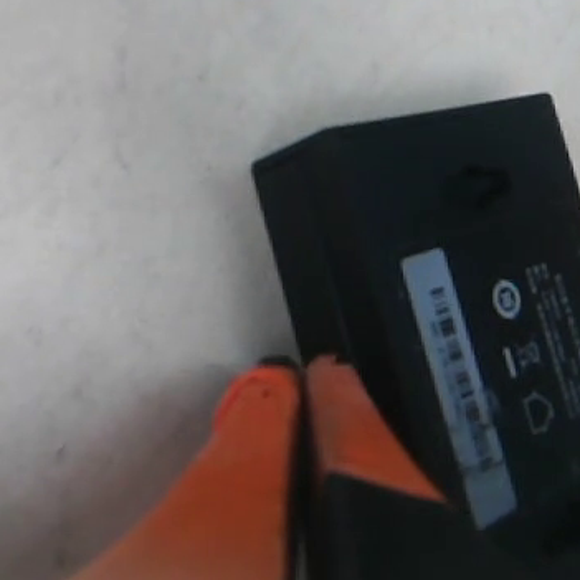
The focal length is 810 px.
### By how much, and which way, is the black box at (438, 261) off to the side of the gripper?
1.8cm to the right

